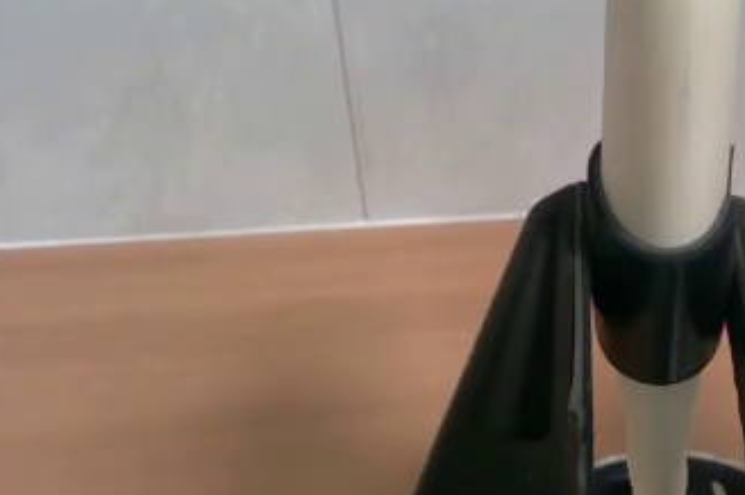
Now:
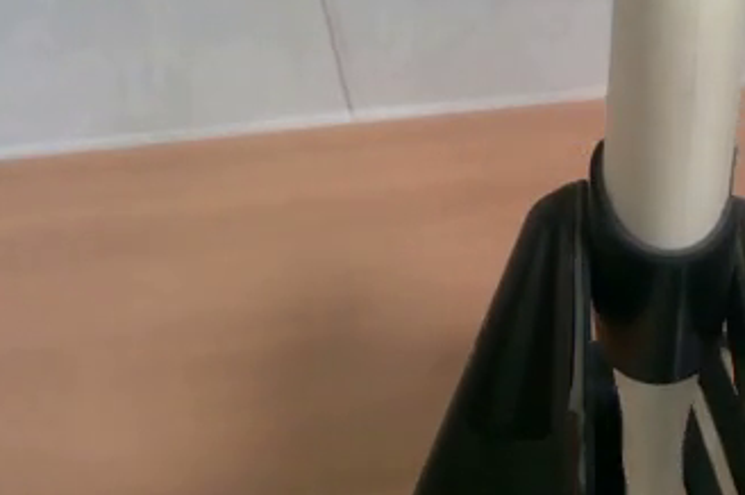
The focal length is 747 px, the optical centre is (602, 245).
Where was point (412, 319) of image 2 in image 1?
[417, 417]
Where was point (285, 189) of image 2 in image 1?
[302, 286]
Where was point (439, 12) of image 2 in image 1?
[455, 130]
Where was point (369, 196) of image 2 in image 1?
[380, 297]
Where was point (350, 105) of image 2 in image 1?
[366, 211]
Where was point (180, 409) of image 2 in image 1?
out of view
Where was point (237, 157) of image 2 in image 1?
[258, 253]
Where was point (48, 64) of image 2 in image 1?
[91, 159]
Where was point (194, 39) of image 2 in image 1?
[228, 144]
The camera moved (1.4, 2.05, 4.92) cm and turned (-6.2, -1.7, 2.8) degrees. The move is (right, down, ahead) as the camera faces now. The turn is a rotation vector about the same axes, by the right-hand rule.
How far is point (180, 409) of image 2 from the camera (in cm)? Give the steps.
Match in image 1: out of view, so can't triangulate
Depth by eye ≈ 40.9 cm
